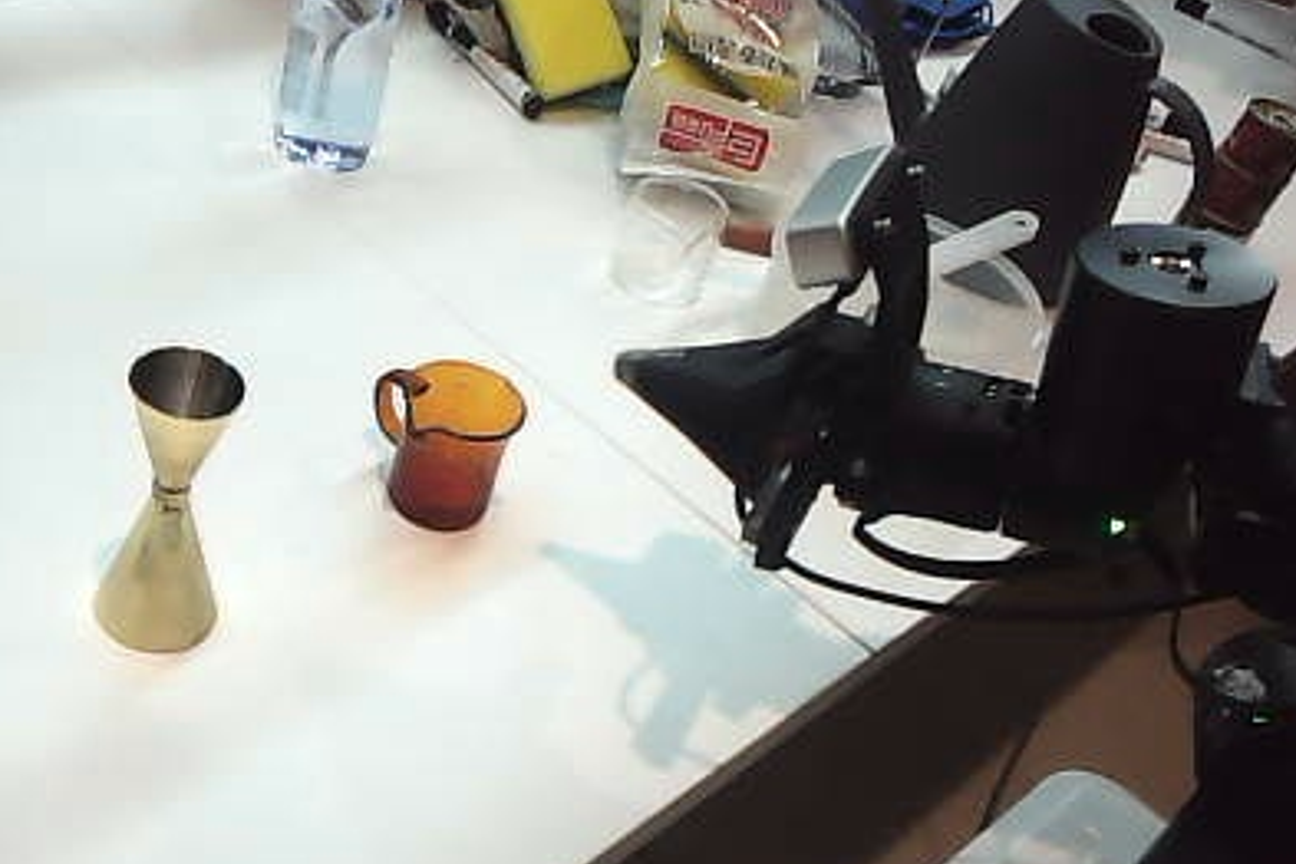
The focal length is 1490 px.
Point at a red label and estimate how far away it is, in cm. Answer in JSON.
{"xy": [733, 143], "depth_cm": 96.4}
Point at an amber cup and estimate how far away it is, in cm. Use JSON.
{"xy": [450, 413], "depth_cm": 69.4}
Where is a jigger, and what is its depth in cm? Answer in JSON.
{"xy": [156, 601], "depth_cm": 61.8}
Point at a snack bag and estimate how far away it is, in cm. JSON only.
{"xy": [727, 67], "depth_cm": 98.2}
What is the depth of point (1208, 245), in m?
0.502
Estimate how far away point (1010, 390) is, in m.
0.546
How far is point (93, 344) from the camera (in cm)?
76.2
